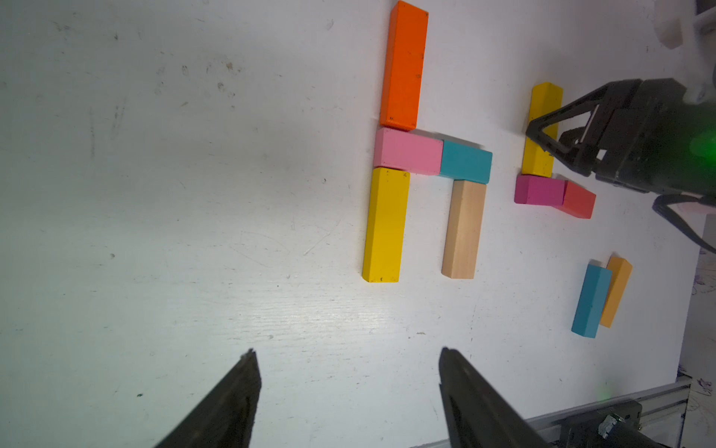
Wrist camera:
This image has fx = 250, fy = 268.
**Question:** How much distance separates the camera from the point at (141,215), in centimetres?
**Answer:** 16.1 centimetres.

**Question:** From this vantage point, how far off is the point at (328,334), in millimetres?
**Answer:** 215 millimetres.

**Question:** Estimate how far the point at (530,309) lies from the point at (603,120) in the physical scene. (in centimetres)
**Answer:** 20.2 centimetres.

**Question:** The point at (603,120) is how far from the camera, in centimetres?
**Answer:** 20.5 centimetres.

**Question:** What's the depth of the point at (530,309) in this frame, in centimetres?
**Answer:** 30.2 centimetres.

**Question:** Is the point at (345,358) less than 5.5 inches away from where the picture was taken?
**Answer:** No.

